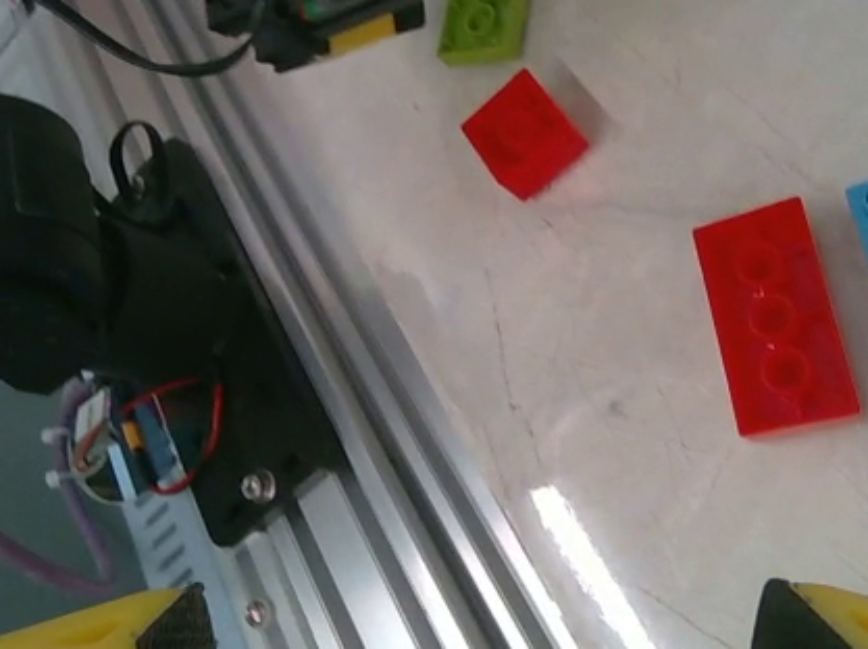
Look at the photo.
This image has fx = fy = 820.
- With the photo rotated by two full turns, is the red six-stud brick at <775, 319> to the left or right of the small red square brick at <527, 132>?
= right
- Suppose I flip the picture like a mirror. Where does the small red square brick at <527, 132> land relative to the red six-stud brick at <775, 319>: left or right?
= right
